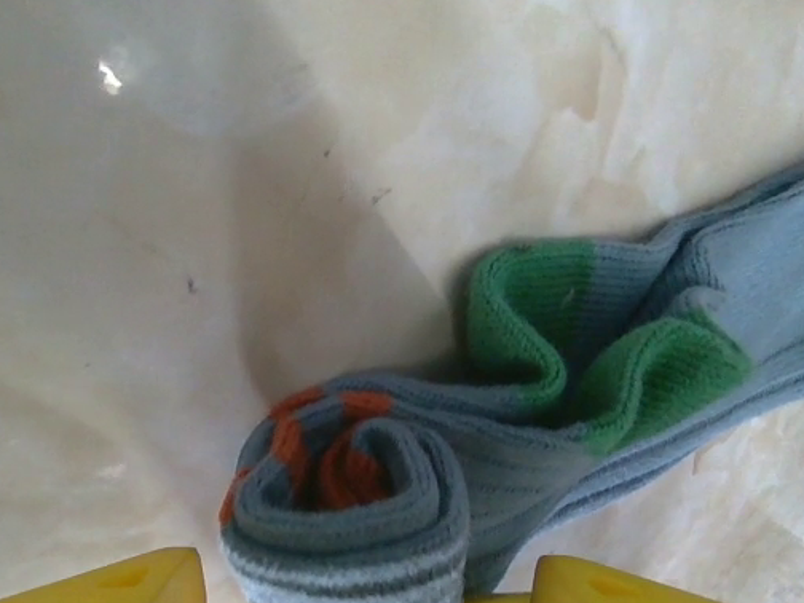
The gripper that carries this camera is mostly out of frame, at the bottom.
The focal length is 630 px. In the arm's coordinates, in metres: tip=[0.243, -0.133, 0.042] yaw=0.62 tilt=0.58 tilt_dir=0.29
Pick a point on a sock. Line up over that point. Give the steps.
Sock: at (670, 318)
Going straight down, the gripper lands at: (319, 511)
Offset right in the image ≈ 0.075 m
Offset up in the image ≈ 0.017 m
Image right, in the arm's axes = (cos(yaw), sin(yaw)) = (cos(0.62), sin(0.62)) = (0.814, 0.581)
Image up, in the arm's axes = (-sin(yaw), cos(yaw)) = (-0.581, 0.814)
Move = offset right × image right + offset up × image up = 0.075 × (0.814, 0.581) + 0.017 × (-0.581, 0.814) = (0.051, 0.057) m
Goal = tip + move = (0.243, -0.133) + (0.051, 0.057) = (0.294, -0.076) m
Length of the move = √(0.051² + 0.057²) = 0.076 m
Already lined up (within 0.02 m)? 0.076 ≥ 0.02, so no
